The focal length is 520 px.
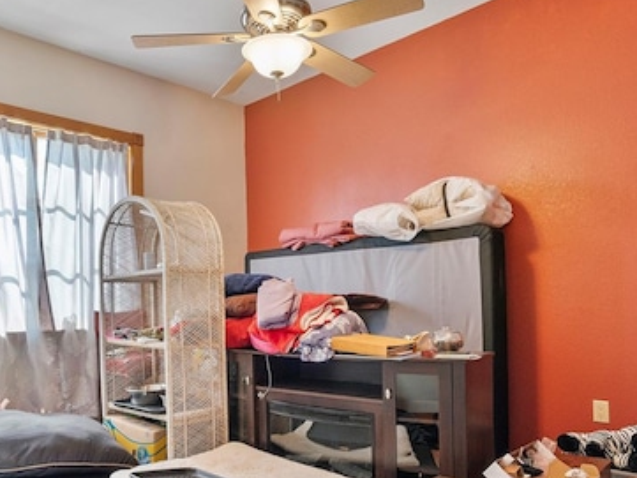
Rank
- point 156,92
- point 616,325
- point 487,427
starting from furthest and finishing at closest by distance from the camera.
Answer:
point 156,92, point 616,325, point 487,427

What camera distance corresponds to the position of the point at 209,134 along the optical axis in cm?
440

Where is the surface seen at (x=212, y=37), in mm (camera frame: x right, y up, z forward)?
(-454, 827, 2213)

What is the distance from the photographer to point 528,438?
10.0 ft

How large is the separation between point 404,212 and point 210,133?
2069 millimetres

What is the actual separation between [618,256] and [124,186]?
304 cm

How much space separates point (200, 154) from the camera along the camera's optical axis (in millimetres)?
4313

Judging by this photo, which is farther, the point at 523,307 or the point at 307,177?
the point at 307,177

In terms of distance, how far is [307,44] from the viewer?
2145 millimetres

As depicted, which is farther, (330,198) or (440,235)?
(330,198)

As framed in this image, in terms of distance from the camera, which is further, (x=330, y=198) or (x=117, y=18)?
(x=330, y=198)

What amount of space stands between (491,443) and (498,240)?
1.11 m

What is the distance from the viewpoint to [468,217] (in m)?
2.96

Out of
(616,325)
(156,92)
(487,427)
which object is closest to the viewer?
(487,427)

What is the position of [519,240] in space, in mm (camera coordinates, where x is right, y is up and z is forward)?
(1123, -30, 3184)

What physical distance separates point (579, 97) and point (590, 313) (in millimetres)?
1134

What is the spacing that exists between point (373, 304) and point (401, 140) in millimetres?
1210

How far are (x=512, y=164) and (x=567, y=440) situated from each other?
153cm

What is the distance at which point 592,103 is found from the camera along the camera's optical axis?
301cm

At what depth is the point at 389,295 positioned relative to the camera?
3.16m

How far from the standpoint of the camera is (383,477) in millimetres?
2352

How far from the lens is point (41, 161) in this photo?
3.21 meters

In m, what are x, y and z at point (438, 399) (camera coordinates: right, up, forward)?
(0.51, -0.71, 2.30)
